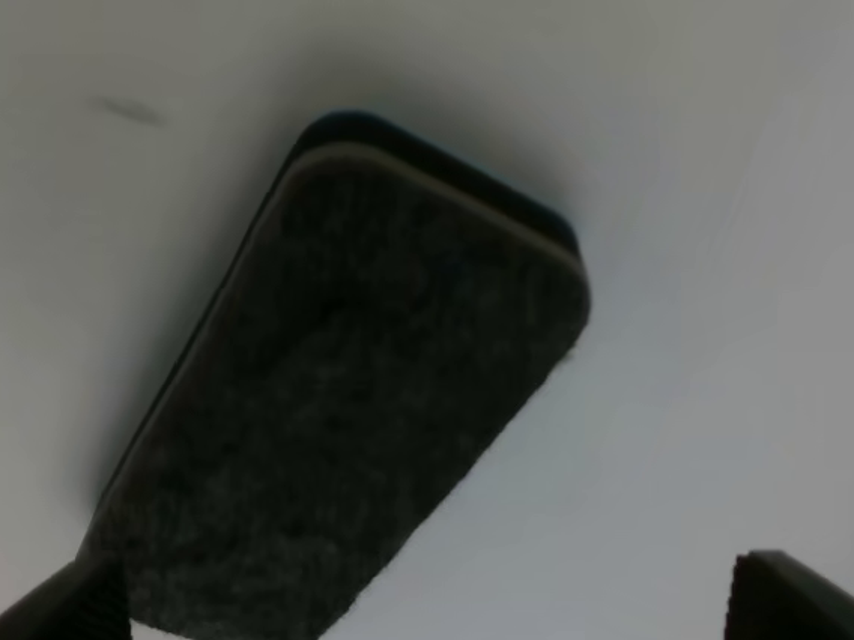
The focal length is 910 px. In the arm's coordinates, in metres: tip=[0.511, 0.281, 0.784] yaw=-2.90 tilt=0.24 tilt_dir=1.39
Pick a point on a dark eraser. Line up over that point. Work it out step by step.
Dark eraser: pixel (397, 301)
Where the gripper would land: (440, 413)
Error right in the picture ≈ -0.007 m
Error up in the picture ≈ 0.022 m
Picture right, in the arm's axes = (cos(yaw), sin(yaw)) = (cos(-2.90), sin(-2.90)) = (-0.971, -0.239)
Picture up, in the arm's axes = (-sin(yaw), cos(yaw)) = (0.239, -0.971)
Move = error right × picture right + error up × picture up = -0.007 × (-0.971, -0.239) + 0.022 × (0.239, -0.971) = (0.012, -0.020) m
Target = tip + move = (0.511, 0.281) + (0.012, -0.020) = (0.523, 0.261) m
Length of the move = √(0.012² + (-0.020)²) = 0.023 m
Lined up before moving (within 0.02 m)? 0.023 ≥ 0.02, so no
